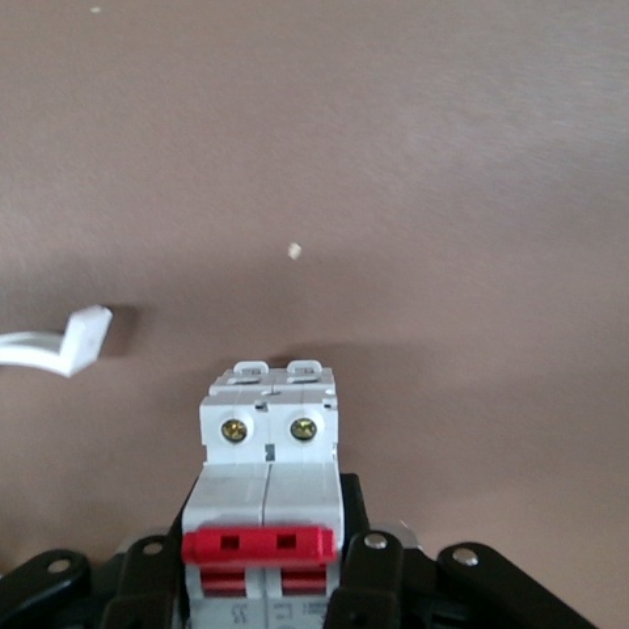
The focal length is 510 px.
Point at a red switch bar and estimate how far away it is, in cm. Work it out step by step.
Pixel: (270, 543)
Opposite edges: (182, 548), (334, 548)
Size in pixels = 334 - 182 = 152 px
True size ≈ 3.3 cm
Depth = focal length · true size / size in pixels = 510 · 3.3 / 152 = 11.1 cm
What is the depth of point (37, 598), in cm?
9.7
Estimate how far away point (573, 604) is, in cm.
20.3
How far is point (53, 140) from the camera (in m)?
0.178
